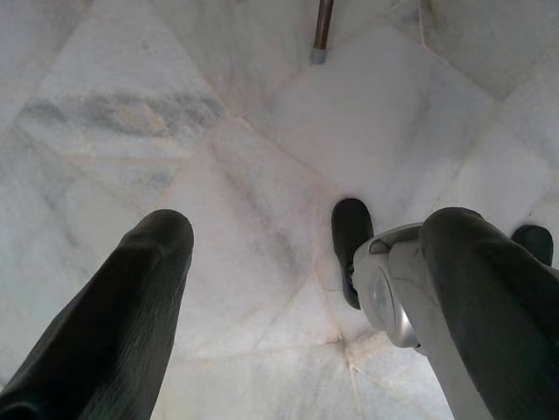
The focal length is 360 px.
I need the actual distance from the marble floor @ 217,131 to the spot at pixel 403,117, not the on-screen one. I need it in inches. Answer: 12.4 inches
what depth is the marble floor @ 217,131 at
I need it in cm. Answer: 60.0 centimetres
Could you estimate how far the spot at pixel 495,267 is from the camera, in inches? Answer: 2.8 inches
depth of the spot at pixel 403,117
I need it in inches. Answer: 23.0 inches
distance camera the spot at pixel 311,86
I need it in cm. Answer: 58.7 centimetres
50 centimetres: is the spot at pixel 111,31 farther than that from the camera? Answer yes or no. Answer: yes
